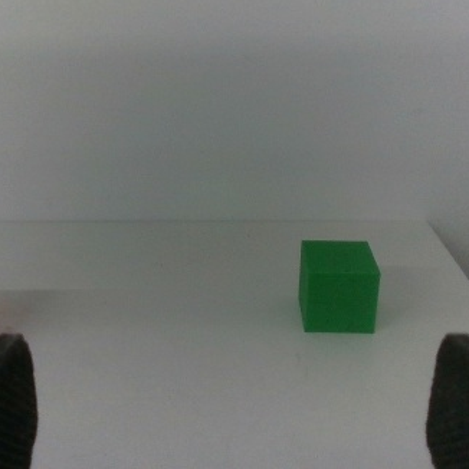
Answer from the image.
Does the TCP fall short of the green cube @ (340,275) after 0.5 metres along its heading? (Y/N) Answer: N
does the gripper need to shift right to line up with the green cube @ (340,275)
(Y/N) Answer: Y
